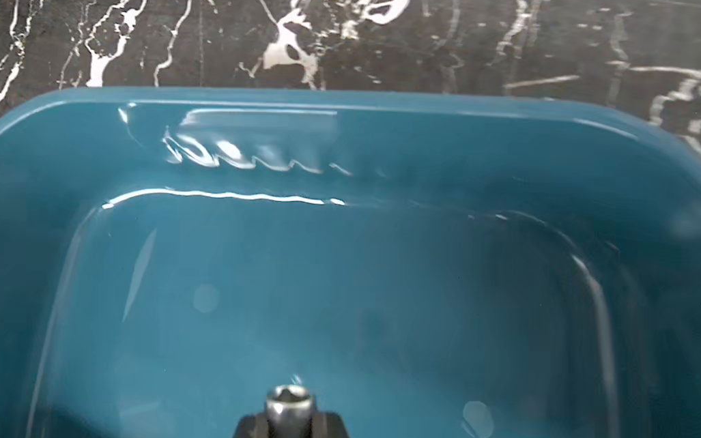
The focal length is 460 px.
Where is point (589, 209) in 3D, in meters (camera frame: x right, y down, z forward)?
(0.077, -0.004, 0.164)

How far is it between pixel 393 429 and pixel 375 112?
0.11 metres

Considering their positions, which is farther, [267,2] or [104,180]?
[267,2]

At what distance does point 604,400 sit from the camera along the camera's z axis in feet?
0.57

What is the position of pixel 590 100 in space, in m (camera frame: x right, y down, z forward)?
(0.098, -0.047, 0.202)

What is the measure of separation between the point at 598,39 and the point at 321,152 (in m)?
0.13

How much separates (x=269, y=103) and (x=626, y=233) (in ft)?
0.39

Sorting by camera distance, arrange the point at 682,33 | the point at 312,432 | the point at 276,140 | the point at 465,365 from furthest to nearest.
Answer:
the point at 682,33 > the point at 465,365 > the point at 276,140 > the point at 312,432

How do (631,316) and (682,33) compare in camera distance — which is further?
(682,33)

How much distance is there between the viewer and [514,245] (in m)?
0.19

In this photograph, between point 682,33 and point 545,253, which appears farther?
point 682,33

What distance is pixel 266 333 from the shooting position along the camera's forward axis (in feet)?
0.61

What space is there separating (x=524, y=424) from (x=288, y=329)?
0.294 feet

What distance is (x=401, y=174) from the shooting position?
0.575 ft

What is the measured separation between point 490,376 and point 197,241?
0.13m

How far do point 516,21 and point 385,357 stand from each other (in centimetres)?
14.8

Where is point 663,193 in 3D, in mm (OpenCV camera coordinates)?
(84, -7, 138)

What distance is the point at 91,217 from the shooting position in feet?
0.64

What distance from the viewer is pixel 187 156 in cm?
17.7

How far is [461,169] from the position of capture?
0.544 feet

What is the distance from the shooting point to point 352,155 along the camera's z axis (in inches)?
6.46

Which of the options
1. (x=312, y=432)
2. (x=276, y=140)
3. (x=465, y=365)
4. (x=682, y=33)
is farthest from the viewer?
(x=682, y=33)

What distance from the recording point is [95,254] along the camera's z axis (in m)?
0.20
